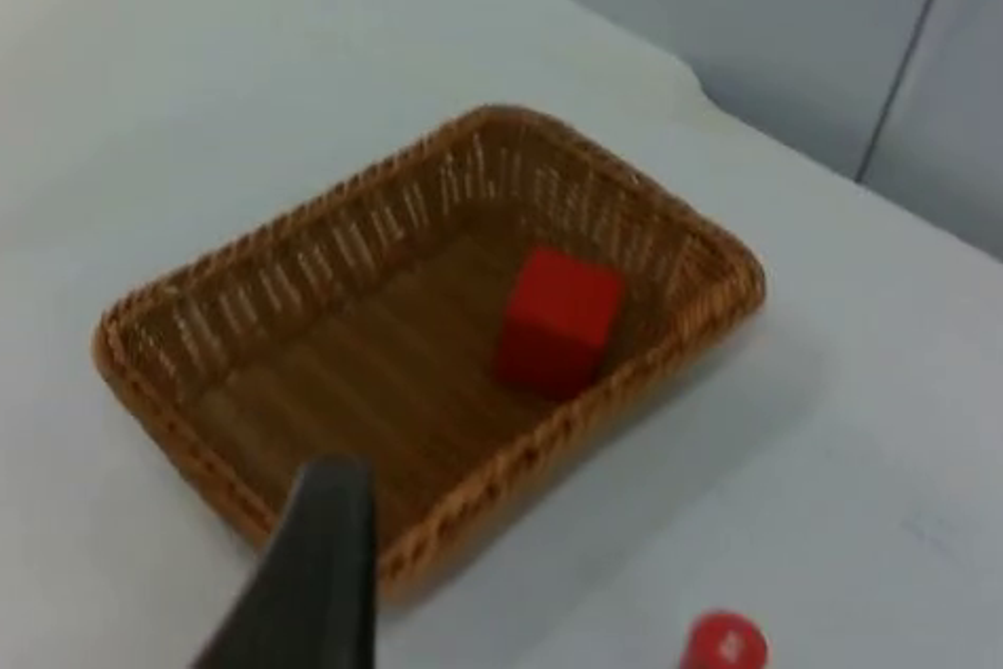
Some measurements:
the cube at column 560, row 315 real width (cm): 4.8
real length of the cube at column 560, row 315 (cm): 6.8
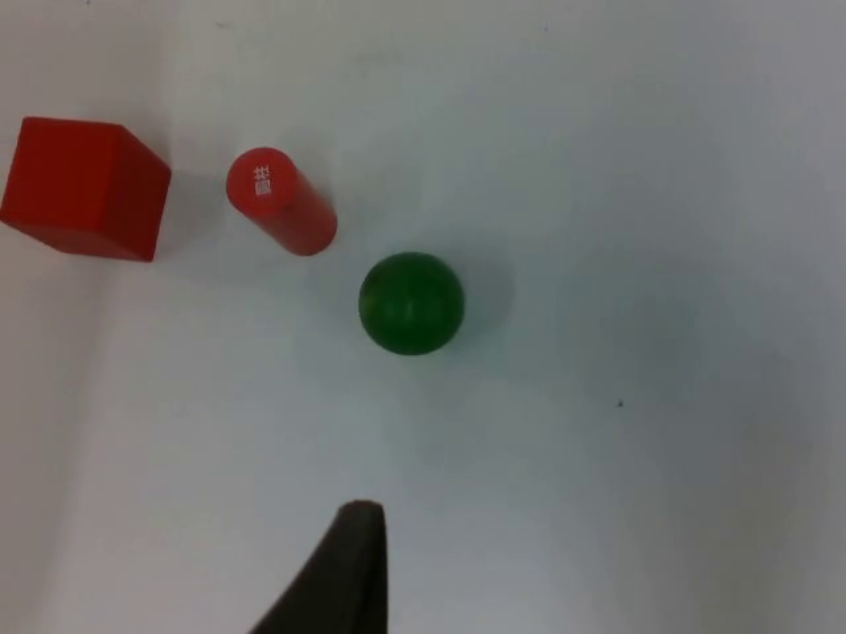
the green ball real width (cm): 4.3
